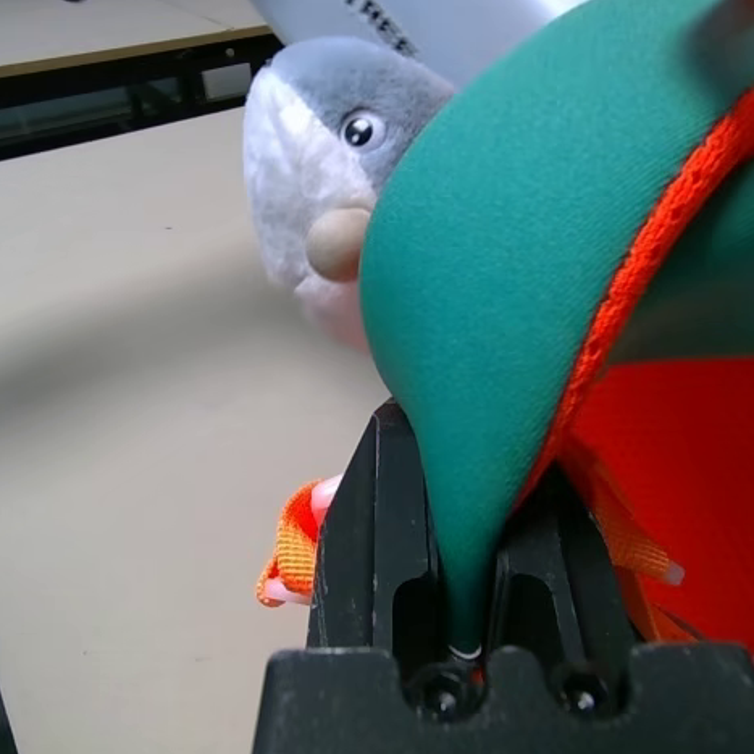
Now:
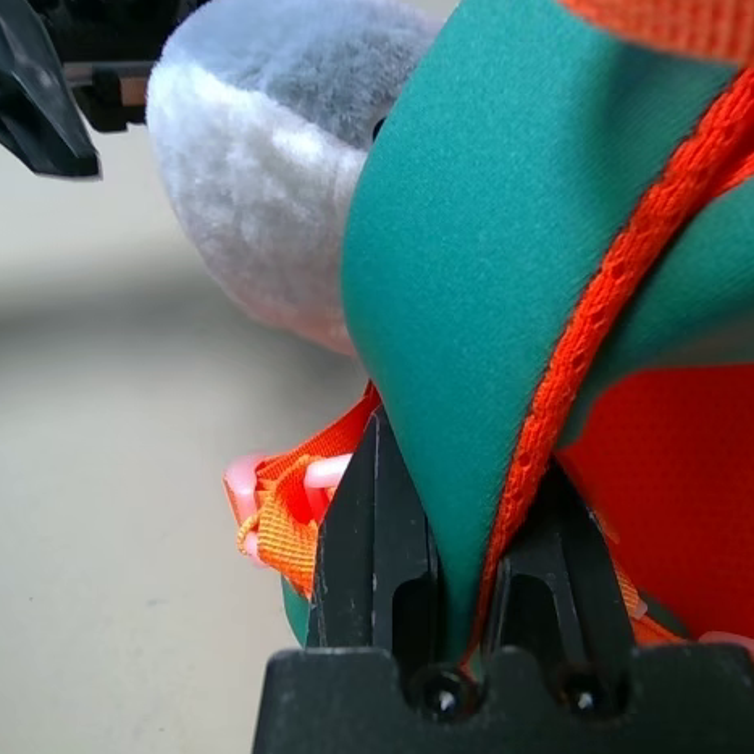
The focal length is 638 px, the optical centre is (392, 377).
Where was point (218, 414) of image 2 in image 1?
[252, 488]
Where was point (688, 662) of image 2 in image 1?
on the gripper
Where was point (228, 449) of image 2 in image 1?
[261, 522]
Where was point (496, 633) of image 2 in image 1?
on the gripper
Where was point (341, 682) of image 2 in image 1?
on the gripper
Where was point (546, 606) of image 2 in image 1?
on the gripper
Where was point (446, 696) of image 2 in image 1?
on the gripper
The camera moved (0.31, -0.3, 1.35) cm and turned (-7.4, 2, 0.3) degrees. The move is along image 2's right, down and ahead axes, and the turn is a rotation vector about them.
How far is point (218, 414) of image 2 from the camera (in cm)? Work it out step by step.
In image 1: (252, 488)
Lens distortion: small
With the camera's turn undone = (252, 488) rotated by (7.4, -2, -0.3) degrees = (231, 406)
Shift in x = 231 - 218 = 13 px
Pixels from centre = 231 - 392 = -161 px
Depth = (focal length · move right - pixels from centre · move ahead) / shift = (638 · 0.31 - (-161) · 1.35) / 13 = (197.78 - (-217.35)) / 13 = 415.13 / 13 = 31.9 cm
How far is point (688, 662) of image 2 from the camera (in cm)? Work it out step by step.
In image 1: it moves with the camera, so can't triangulate
Depth ≈ 6.2 cm
